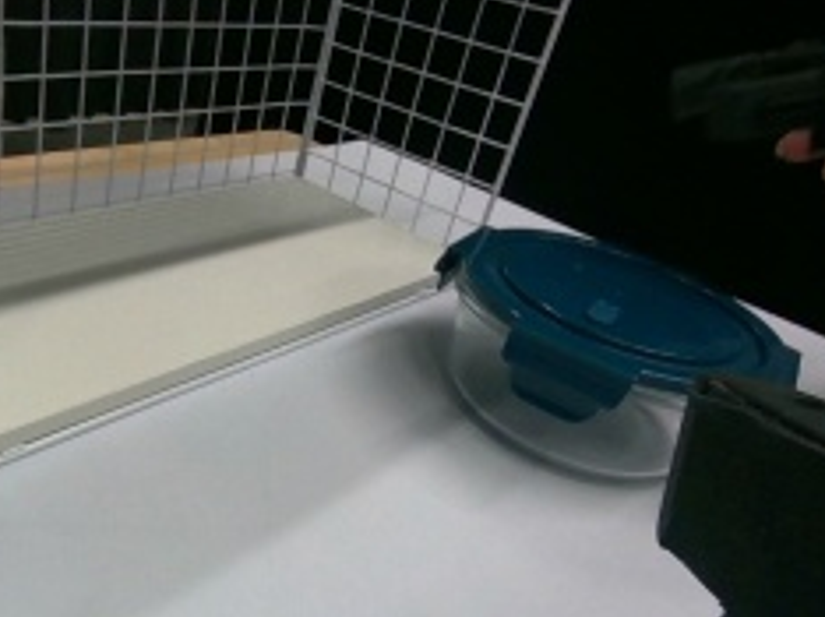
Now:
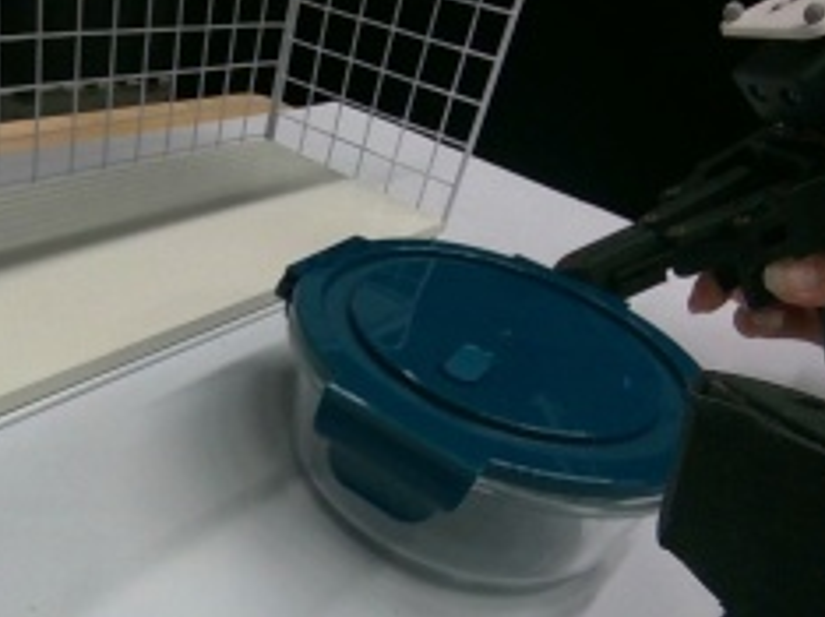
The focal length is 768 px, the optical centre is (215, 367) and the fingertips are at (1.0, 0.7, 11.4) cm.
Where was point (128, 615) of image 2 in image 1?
out of view
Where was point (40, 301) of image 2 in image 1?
[77, 329]
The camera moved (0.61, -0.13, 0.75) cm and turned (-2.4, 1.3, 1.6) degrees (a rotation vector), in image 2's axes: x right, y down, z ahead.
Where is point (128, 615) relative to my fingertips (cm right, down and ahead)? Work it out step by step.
Match in image 1: out of view, so can't triangulate
Estimated depth ≈ 22.9 cm
Right of the camera = (x - centre x) × depth / focal length = (128 - 215) × 22.9 / 768 = -2.6 cm
Down from the camera = (y - centre y) × depth / focal length = (615 - 367) × 22.9 / 768 = 7.4 cm
From the fingertips = (right, down, depth) - fingertips = (-2.6, 7.4, 22.9) - (1.0, 0.7, 11.4) = (-3.6, 6.7, 11.5) cm
Between the fingers? no
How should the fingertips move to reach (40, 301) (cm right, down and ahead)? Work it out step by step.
Match in image 1: (77, 329)
Lens distortion: small
Without the rotation = (77, 329) rotated by (2.4, -1.3, -1.6) degrees = (57, 301)
Parallax in x = 57 - 40 = 17 px
Pixels from centre = 57 - 215 = -158 px
Depth = (focal length × move right - pixels from centre × move ahead) / parallax = (768 × 0.61 - (-158) × 0.75) / 17 = (468.48 - (-118.5)) / 17 = 586.98 / 17 = 34.5 cm
Right of the camera = (x - centre x) × depth / focal length = (40 - 215) × 34.5 / 768 = -7.9 cm
Down from the camera = (y - centre y) × depth / focal length = (301 - 367) × 34.5 / 768 = -3.0 cm
From the fingertips = (right, down, depth) - fingertips = (-7.9, -3.0, 34.5) - (1.0, 0.7, 11.4) = (-8.9, -3.7, 23.1) cm
Between the fingers? no
